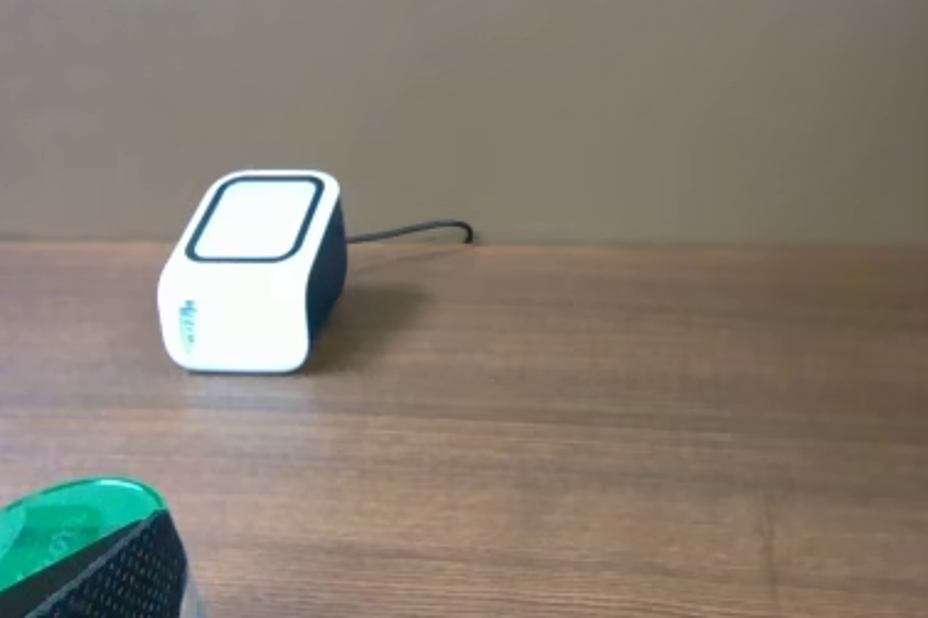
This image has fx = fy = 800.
1. Between the small white scanner near (254, 272) and the image centre, which has the smaller pixel x-coordinate, the centre or the object?
The object
2. For an observer way out past the small white scanner near (254, 272) and the green-lidded jar near (67, 515), facing the camera, which would be the foreground object, the green-lidded jar near (67, 515) or the small white scanner near (254, 272)?
The small white scanner
